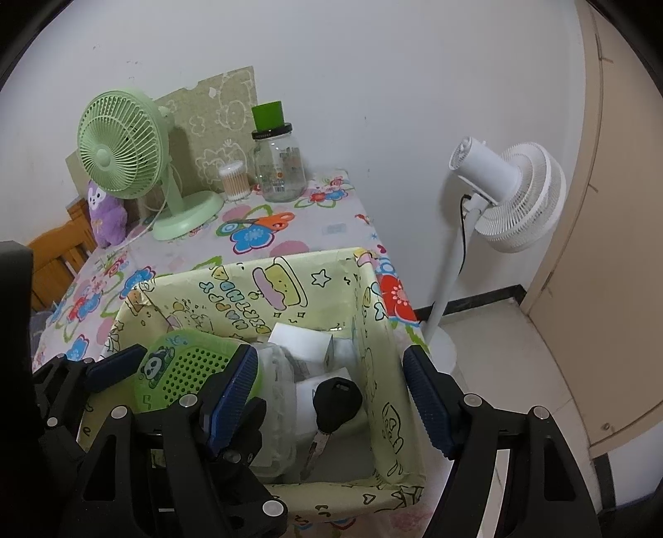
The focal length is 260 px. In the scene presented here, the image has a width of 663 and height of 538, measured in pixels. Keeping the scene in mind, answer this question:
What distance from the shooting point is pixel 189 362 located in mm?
139

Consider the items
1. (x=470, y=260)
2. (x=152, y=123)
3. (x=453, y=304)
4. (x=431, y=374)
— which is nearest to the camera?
(x=431, y=374)

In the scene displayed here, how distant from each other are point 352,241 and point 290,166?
193 mm

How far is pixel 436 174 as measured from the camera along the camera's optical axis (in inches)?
23.58

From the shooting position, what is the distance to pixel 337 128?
497mm

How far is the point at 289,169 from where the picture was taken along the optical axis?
0.412 m

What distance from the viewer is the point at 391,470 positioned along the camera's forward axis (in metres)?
0.088

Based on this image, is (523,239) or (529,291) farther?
(529,291)

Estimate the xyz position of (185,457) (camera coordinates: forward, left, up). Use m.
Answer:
(0.050, 0.040, -0.048)

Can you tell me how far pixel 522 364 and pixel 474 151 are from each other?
947 mm

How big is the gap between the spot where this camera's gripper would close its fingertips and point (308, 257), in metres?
0.071

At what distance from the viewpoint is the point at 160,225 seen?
0.433 meters

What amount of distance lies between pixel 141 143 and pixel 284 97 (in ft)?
1.027

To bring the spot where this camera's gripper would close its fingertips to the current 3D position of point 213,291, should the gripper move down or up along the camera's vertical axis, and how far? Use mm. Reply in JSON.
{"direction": "up", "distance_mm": 30}

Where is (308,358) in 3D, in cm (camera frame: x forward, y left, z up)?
(17.5, 1.5, -5.3)

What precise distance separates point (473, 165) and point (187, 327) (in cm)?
54.7

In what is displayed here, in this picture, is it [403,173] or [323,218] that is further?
[403,173]

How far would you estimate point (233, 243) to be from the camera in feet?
1.218

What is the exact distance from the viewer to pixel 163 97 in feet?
1.188

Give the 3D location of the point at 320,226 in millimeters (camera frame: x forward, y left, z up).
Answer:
(378, 14, 87)

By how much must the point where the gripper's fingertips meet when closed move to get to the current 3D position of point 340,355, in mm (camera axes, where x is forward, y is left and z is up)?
(67, -7, -20)

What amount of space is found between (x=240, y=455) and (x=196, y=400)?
0.104ft

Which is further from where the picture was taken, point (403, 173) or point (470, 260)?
point (470, 260)

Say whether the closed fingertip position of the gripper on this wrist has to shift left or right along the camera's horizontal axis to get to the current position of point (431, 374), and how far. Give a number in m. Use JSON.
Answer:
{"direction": "right", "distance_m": 0.038}

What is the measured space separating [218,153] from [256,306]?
0.480 meters

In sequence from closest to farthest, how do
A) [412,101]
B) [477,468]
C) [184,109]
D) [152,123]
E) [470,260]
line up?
[477,468], [152,123], [184,109], [412,101], [470,260]

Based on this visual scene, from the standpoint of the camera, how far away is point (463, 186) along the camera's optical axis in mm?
626
